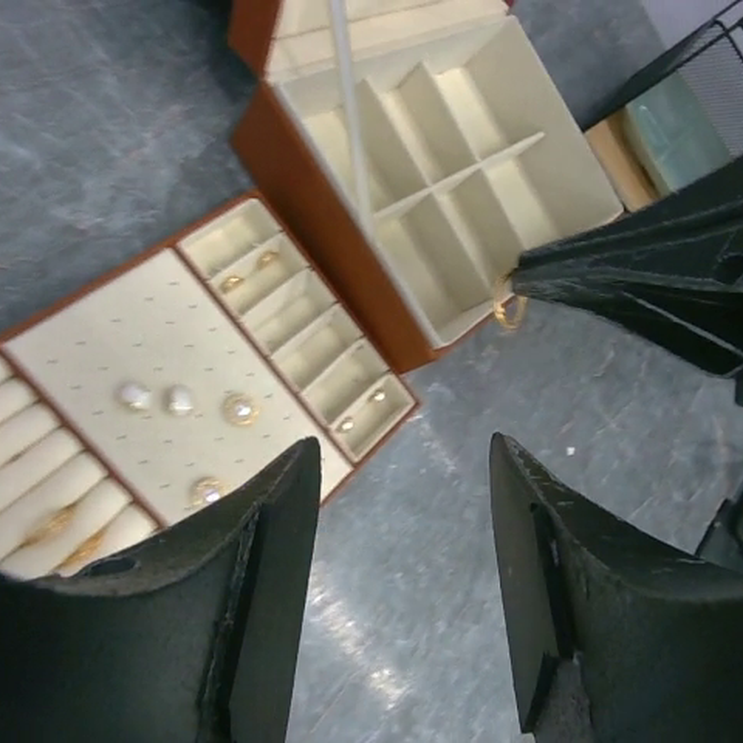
Sideways adjustment for the round gold stud at (240, 410) in cm? Tell me briefly. Just about 8.2 cm to the left.
Along the gripper's pointing direction, how far is the fingertip plane from the cream tray at (116, 414) in cm? Tell me briefly. Close to 7.8 cm.
Quick one: lateral offset from the jaws to the cream tray at (116, 414) in cm? Tell me briefly. Just about 12.9 cm to the left.
What is the forward (approach-axis) distance from the jaw tips to the round gold stud at (240, 410) in cm? Tell me briefly. Roughly 9.7 cm.
